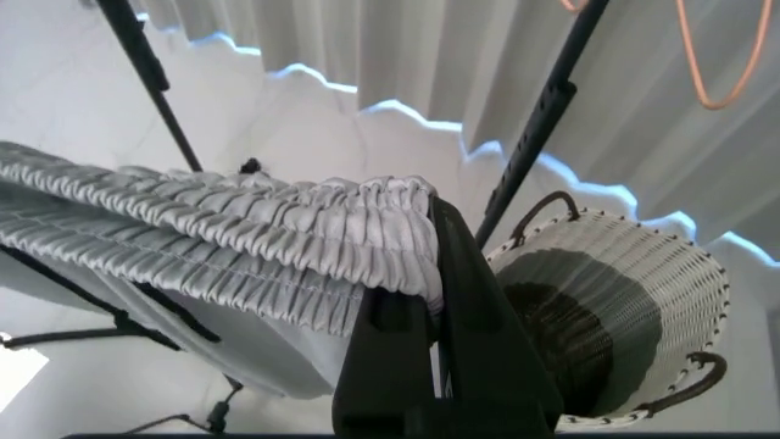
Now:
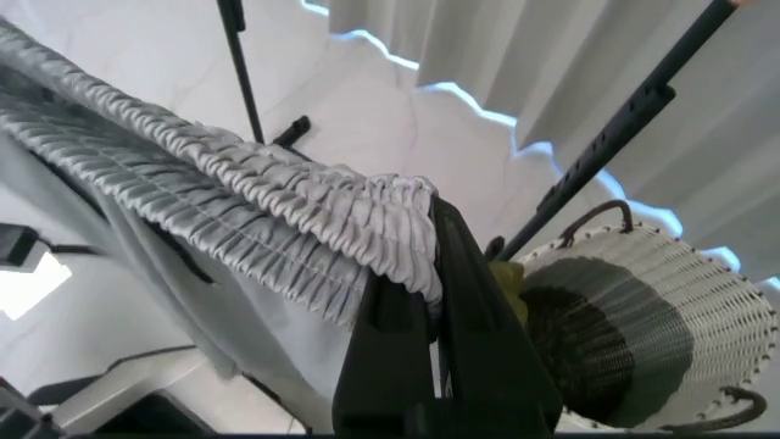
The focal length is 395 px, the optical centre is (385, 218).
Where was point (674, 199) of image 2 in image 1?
[622, 175]
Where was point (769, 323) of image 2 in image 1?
[721, 282]
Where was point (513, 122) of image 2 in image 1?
[459, 127]
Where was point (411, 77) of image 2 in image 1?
[352, 101]
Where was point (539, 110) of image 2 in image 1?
[479, 112]
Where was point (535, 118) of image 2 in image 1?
[478, 121]
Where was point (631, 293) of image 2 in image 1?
[595, 275]
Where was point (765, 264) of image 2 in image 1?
[719, 221]
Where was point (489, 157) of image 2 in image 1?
[441, 166]
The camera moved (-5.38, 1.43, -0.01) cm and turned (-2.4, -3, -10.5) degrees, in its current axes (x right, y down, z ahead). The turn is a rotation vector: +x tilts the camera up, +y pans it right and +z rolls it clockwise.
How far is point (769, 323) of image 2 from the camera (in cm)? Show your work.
Match in image 1: (721, 282)
Lens distortion: too large to triangulate
Estimated depth ≈ 64.6 cm
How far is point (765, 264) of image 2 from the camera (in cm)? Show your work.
Match in image 1: (719, 221)
Lens distortion: too large to triangulate
Estimated depth ≈ 112.5 cm
